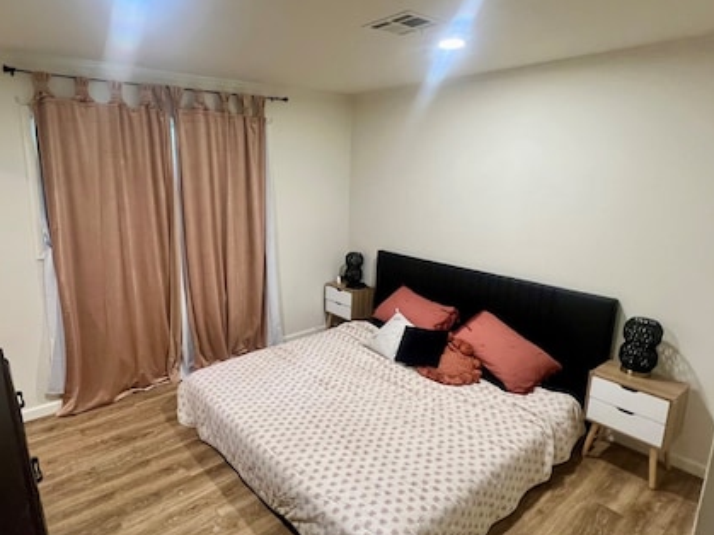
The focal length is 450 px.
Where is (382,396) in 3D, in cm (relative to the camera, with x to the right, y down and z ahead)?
(13, 76, 270)

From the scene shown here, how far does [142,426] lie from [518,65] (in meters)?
3.41

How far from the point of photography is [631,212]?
2.81 metres

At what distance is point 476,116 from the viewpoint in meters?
3.38

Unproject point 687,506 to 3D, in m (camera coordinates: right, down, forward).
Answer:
(1.63, 1.20, 2.53)

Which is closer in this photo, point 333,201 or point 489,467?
point 489,467

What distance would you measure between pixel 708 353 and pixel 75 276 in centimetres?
375

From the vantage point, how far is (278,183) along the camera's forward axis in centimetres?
383

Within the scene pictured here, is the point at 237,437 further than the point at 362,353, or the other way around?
the point at 362,353

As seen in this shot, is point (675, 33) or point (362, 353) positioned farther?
point (362, 353)

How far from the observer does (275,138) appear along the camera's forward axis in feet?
12.2

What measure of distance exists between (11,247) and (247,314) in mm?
1848

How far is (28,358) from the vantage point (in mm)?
2688

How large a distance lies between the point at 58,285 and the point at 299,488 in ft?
6.75

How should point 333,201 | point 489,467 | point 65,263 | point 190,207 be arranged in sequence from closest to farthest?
point 489,467 → point 65,263 → point 190,207 → point 333,201

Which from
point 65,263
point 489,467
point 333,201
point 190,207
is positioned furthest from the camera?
point 333,201

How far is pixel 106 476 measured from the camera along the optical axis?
2.32 m

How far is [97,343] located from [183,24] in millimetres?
2177

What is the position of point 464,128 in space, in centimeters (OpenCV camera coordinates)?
(77, -104, 346)

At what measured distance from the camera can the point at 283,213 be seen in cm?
393

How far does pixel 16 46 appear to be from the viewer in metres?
2.24

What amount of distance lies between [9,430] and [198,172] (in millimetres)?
2269

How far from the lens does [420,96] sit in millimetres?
3688
